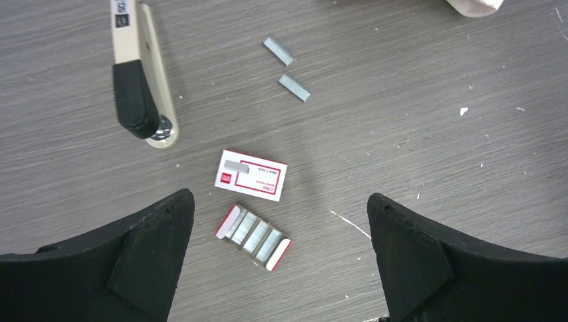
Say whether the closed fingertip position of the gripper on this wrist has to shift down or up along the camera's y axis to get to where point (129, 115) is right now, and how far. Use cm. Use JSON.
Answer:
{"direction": "up", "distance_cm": 5.7}

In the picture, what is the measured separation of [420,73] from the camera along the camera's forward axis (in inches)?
12.43

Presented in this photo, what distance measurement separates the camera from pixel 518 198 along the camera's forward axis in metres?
0.32

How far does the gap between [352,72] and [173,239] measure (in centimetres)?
26.3

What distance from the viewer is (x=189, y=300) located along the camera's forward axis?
30.6cm

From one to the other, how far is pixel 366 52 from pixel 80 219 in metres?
0.36

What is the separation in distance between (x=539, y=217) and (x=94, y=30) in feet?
1.73

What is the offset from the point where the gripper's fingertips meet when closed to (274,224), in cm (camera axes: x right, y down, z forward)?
(-0.7, 4.8, 16.0)

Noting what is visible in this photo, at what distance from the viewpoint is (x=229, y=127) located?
31.0 cm

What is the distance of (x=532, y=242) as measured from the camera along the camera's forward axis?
316 mm

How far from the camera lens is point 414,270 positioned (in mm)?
94

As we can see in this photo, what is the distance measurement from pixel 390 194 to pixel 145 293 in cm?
27.1

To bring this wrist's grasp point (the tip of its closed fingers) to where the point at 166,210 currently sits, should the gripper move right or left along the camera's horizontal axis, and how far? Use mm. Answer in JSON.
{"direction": "left", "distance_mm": 44}

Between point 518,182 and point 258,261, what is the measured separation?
0.30 m

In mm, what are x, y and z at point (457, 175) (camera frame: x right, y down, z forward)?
(191, 14, 315)

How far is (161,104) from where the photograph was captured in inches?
11.77

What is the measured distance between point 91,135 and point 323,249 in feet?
0.90

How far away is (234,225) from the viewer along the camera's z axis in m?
0.30

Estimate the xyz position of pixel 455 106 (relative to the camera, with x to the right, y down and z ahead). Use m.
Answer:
(0.189, -0.062, 0.316)

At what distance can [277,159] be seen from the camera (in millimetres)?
310

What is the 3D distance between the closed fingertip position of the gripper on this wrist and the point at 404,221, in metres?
0.07

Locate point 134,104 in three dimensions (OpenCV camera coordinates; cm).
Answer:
(-12.5, -4.9, 24.1)
